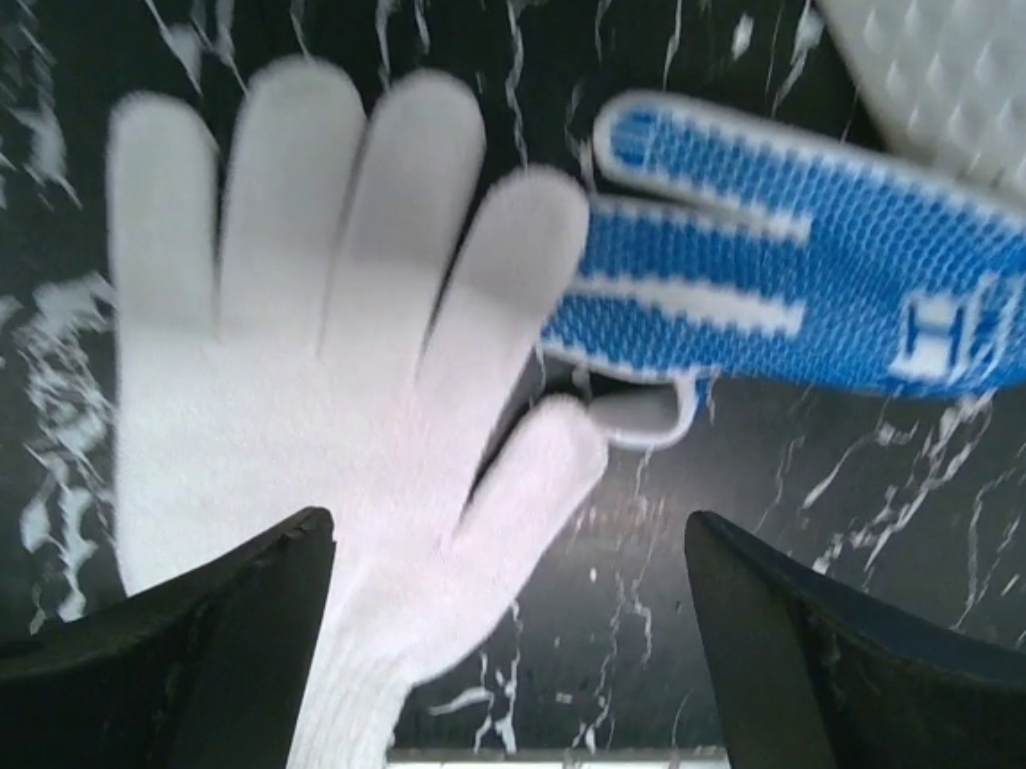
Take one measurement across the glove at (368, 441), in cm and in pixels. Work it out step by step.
Physical size ~ 14.0 cm
Edge pixels: (118, 447), (601, 436)
Size in pixels = sqrt((601 - 118)**2 + (447 - 436)**2) = 483 px
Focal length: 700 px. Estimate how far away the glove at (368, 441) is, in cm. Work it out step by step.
Distance from the camera = focal length * physical size / size in pixels = 700 * 14.0 / 483 = 20.3 cm
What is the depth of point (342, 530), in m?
0.217
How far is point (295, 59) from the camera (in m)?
0.177
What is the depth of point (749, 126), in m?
0.187
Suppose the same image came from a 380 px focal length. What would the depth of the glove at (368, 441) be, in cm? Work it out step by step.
Distance from the camera = focal length * physical size / size in pixels = 380 * 14.0 / 483 = 11.0 cm
